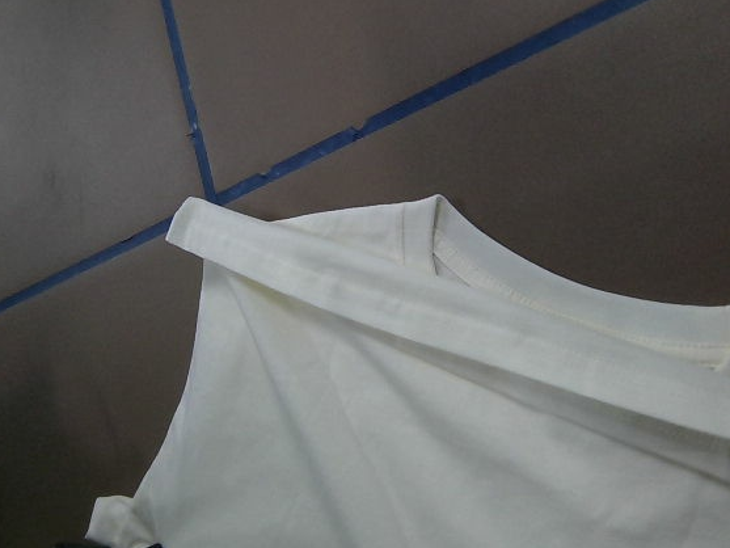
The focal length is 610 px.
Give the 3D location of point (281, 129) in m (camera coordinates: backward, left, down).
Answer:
(-0.407, 0.057, -0.098)

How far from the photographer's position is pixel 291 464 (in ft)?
1.28

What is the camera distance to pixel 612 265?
0.30 m

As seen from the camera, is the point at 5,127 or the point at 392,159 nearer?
the point at 392,159

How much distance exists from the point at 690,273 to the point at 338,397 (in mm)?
206

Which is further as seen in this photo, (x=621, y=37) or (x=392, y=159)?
(x=392, y=159)

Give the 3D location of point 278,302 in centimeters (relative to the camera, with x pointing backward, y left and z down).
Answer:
(-39.6, 5.7, 1.8)

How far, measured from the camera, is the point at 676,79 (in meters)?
0.29

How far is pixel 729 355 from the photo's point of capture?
27.3 centimetres

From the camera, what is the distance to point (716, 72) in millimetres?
280

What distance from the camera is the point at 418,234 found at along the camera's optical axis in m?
0.35

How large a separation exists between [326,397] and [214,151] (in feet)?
0.65

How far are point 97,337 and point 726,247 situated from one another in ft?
1.48

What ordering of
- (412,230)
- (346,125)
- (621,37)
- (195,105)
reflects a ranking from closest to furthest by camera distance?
(621,37) → (412,230) → (346,125) → (195,105)

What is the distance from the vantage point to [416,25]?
1.180 ft

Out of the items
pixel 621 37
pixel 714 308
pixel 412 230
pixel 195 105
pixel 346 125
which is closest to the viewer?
pixel 714 308

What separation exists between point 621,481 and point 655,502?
1.7cm

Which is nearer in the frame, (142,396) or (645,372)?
(645,372)

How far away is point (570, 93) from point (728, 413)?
17.0 cm

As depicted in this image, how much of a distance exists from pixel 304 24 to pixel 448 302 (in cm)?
21.2

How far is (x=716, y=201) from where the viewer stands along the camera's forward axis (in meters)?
0.28

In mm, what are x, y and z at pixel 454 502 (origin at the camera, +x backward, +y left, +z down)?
(-337, -49, 127)

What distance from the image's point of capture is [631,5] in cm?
29.9
